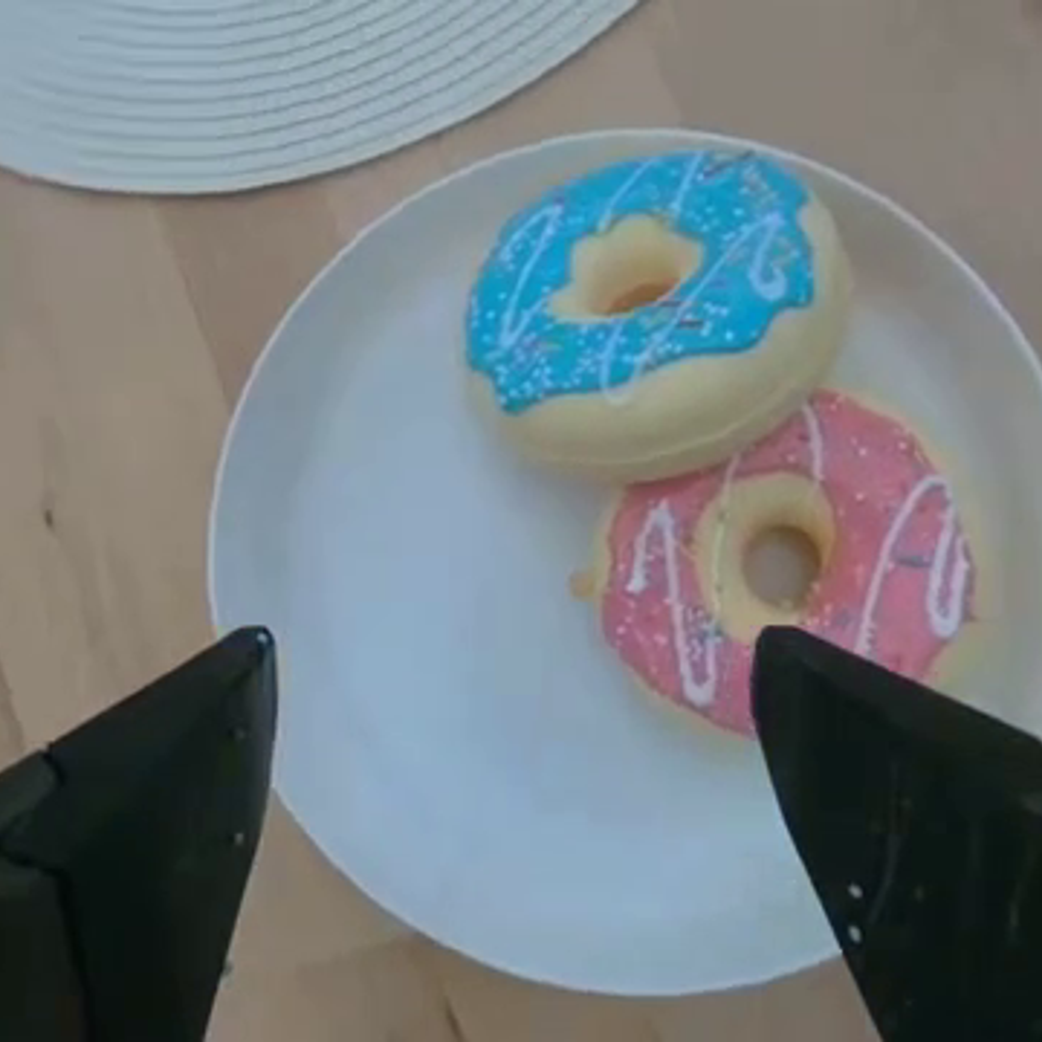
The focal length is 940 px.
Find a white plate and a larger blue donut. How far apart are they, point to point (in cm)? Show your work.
White plate: at (548, 820), depth ≈ 22.7 cm
Larger blue donut: at (727, 198), depth ≈ 19.2 cm
Offset in the image plane ≈ 14.3 cm
Depth offset = 22.7 − 19.2 = 3.5 cm
Total distance = √(offset in the image plane² + depth offset²) = √(14.3² + 3.5²) = 14.7 cm
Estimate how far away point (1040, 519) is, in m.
0.19
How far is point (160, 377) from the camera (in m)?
0.27
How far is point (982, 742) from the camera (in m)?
0.08
